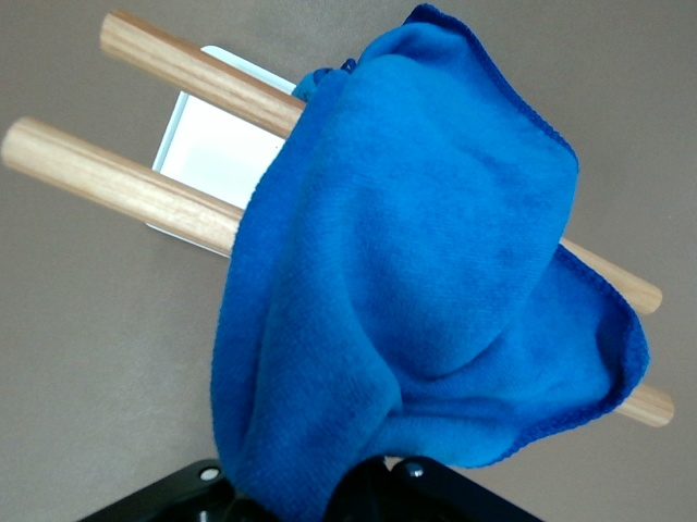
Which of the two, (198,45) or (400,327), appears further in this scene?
(198,45)

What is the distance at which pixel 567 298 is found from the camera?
0.537ft

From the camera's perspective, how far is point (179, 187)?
0.119 meters

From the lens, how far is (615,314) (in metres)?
0.160

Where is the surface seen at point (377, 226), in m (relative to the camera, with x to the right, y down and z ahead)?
(0.008, -0.012, 0.127)

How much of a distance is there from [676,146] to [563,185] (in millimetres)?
186

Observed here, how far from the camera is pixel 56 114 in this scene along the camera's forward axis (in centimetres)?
22.8

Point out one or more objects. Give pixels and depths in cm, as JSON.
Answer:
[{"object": "towel", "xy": [414, 273], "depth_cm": 13.0}]

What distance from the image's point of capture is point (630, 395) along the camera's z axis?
15.3 centimetres

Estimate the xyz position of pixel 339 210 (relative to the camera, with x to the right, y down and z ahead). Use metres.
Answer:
(-0.004, -0.016, 0.122)

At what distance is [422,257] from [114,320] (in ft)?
0.679

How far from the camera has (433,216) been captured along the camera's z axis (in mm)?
138

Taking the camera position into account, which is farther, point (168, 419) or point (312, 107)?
point (168, 419)

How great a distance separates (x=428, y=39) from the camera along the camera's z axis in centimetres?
19.2

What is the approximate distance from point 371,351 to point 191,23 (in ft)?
0.705

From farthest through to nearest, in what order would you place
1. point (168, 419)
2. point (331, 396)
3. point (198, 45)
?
point (168, 419) → point (198, 45) → point (331, 396)

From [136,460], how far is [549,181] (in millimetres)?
289

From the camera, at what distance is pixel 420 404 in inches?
5.43
